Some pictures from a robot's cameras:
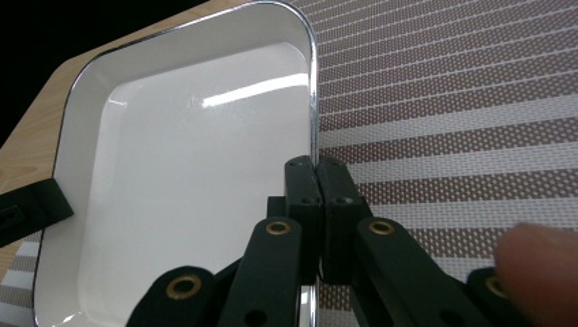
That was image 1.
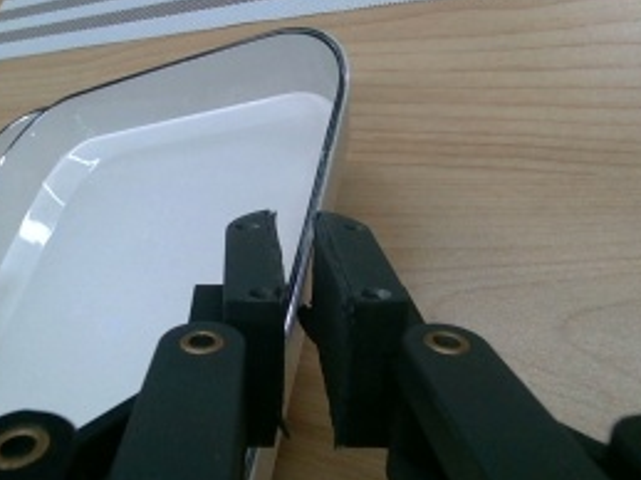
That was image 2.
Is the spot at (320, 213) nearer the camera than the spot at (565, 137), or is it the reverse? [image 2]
The spot at (320, 213) is nearer the lens.
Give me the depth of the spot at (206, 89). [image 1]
Close to 17.0 cm.
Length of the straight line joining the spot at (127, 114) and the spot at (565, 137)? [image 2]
Around 14.9 cm, point to point.
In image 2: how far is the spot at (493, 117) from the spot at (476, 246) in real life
I'd say 4.4 cm.
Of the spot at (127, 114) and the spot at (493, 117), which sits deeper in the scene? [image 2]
the spot at (127, 114)
